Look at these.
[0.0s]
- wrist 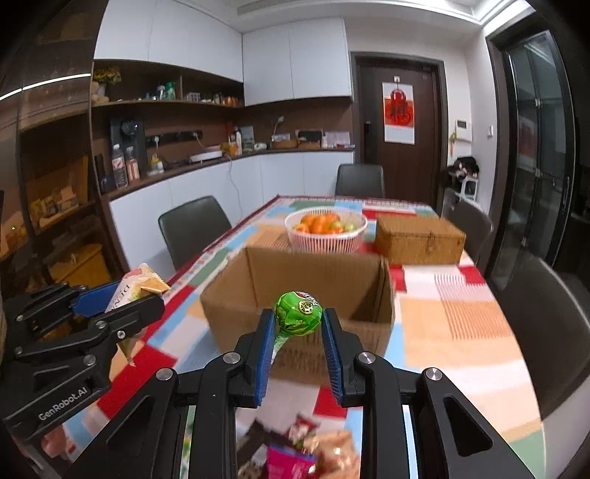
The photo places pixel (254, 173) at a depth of 198.9 centimeters.
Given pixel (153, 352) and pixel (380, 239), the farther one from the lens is pixel (380, 239).
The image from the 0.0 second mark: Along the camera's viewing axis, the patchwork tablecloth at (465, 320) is 36.9 centimeters out.
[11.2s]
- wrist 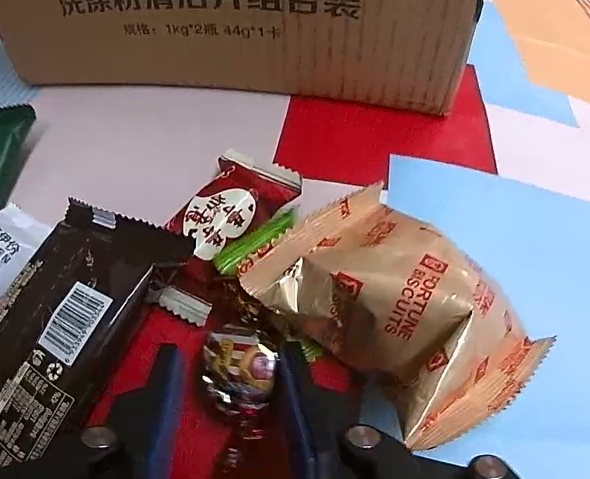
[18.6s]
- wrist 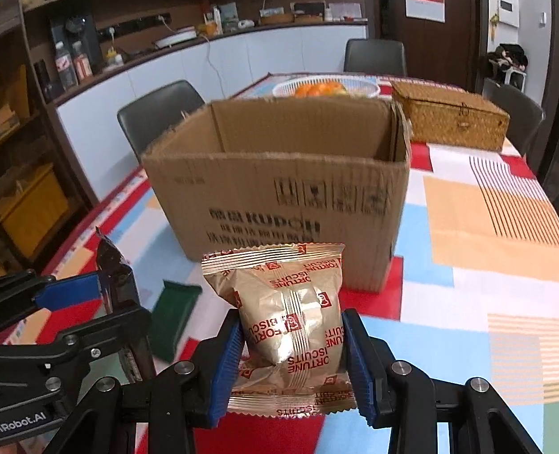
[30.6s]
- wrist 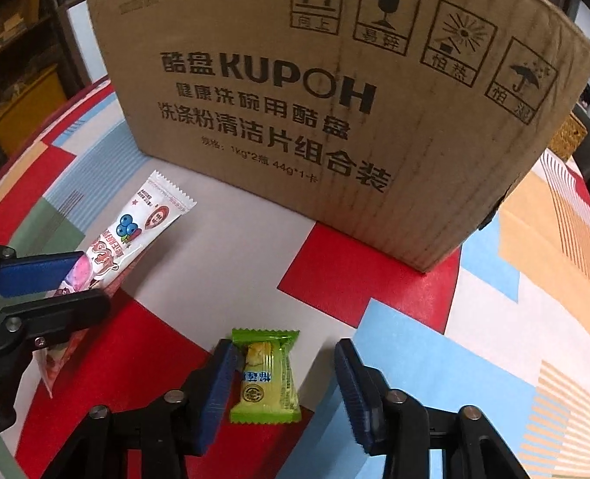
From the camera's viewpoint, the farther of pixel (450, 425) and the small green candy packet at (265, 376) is the small green candy packet at (265, 376).
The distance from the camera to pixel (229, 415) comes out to 9.7 centimeters.
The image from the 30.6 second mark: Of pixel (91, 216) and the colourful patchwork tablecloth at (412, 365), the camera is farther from pixel (91, 216).
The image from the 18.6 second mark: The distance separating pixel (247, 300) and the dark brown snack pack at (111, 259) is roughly 9.5 centimeters.
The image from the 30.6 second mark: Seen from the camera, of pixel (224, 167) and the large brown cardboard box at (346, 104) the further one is pixel (224, 167).
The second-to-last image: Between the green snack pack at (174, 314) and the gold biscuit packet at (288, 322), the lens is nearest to the gold biscuit packet.
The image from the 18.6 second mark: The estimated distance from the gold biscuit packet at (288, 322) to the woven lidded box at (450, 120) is 54.7 centimeters.
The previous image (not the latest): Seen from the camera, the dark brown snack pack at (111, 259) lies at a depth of 13.7 centimeters.
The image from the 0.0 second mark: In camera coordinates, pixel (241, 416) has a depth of 25.3 centimeters.
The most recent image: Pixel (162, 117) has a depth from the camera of 14.0 centimeters.
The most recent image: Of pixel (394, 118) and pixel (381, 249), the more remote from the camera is pixel (381, 249).
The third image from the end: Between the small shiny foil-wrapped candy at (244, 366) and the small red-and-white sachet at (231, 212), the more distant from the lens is the small red-and-white sachet.
